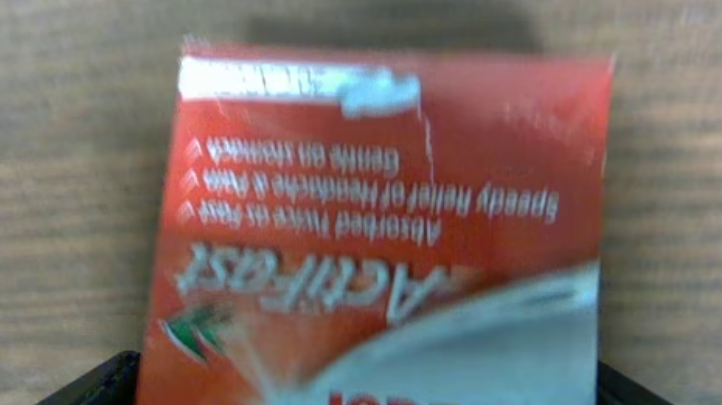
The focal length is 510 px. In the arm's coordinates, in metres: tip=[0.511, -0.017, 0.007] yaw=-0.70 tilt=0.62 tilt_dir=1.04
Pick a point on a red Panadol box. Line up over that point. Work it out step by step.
Red Panadol box: at (381, 228)
Spot straight below the gripper: (335, 376)
Error right in the picture: about 0.009 m
Error up in the picture: about 0.026 m
Picture right, in the arm's axes = (cos(yaw), sin(yaw)) = (cos(-0.70), sin(-0.70)) = (0.765, -0.644)
Picture up, in the arm's axes = (-sin(yaw), cos(yaw)) = (0.644, 0.765)
Move = error right * picture right + error up * picture up = 0.009 * (0.765, -0.644) + 0.026 * (0.644, 0.765) = (0.024, 0.014) m
New position = tip + move = (0.511, -0.017) + (0.024, 0.014) = (0.535, -0.003) m
Distance to move = sqrt(0.024^2 + 0.014^2) = 0.028 m
Already lined up (within 0.02 m)? 0.028 >= 0.02, so no
